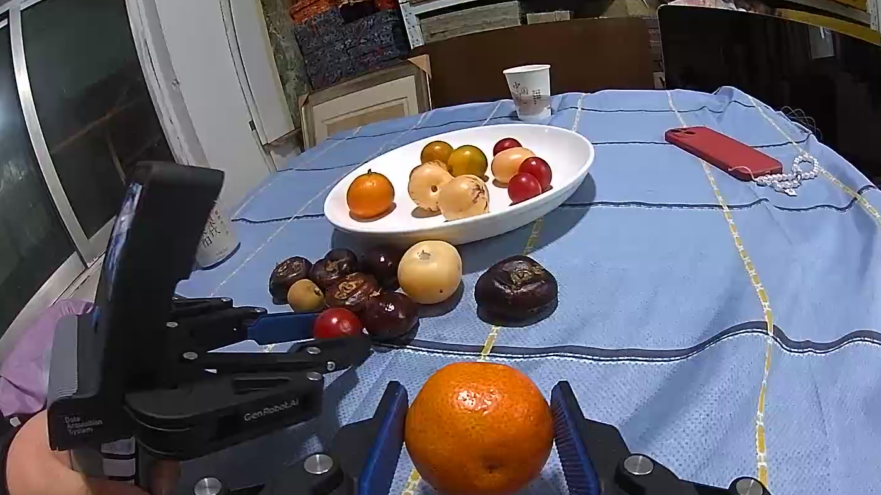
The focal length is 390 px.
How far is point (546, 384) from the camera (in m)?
0.183
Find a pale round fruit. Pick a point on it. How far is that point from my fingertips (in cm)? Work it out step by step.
Where the fingertips would meet: at (483, 400), depth ≈ 12.9 cm
Pale round fruit: at (431, 266), depth ≈ 23.3 cm
Forward = object depth − fingertip depth = 23.3 − 12.9 = 10.4 cm
Right of the fingertips ≈ -3.1 cm
Down from the fingertips ≈ -5.3 cm
Distance = √(forward² + right² + down²) = √(10.4² + (-3.1)² + (-5.3)²) = 12.1 cm
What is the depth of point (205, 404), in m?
0.107
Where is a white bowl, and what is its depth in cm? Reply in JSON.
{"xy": [566, 149], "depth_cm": 36.1}
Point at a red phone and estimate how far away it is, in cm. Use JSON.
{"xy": [741, 161], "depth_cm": 31.8}
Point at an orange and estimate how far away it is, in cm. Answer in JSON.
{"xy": [479, 436], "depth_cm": 10.0}
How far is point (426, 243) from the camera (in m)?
0.247
